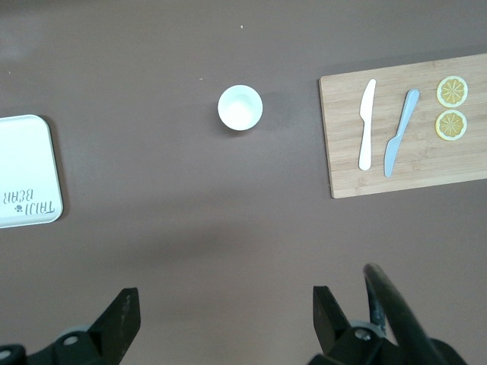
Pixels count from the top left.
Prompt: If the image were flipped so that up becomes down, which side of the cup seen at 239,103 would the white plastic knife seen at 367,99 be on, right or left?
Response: Right

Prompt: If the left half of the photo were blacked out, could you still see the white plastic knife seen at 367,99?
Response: Yes

